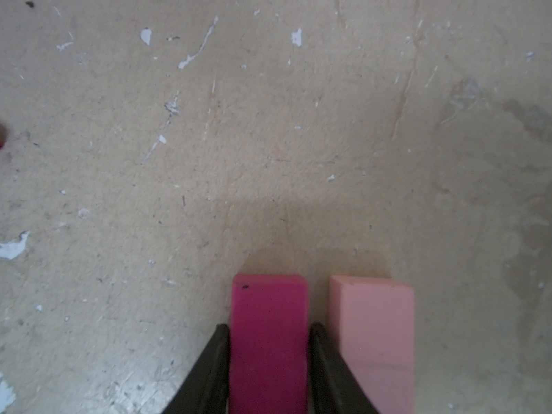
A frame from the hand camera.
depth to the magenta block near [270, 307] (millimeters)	87
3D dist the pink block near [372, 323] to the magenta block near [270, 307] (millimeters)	39
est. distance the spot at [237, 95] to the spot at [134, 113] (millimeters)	47
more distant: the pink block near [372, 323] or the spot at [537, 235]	spot at [537, 235]
